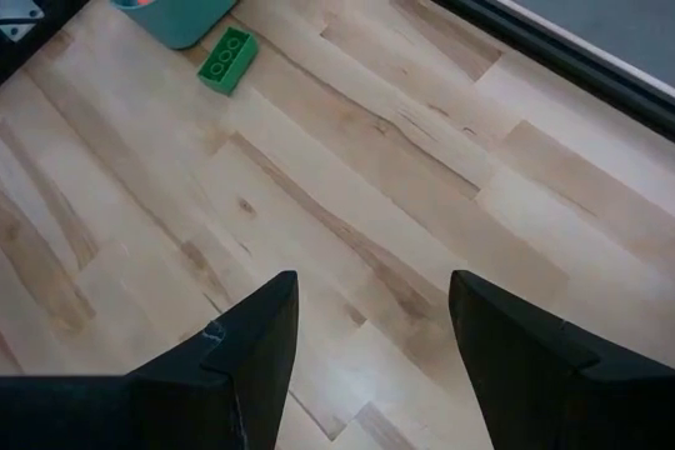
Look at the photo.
Edge to edge, how wide is the green block at x=226, y=64? Use inches. Digits only.

1.6

Estimate the distance between the camera and the green block at x=226, y=64. Use inches. Digits only.

16.1

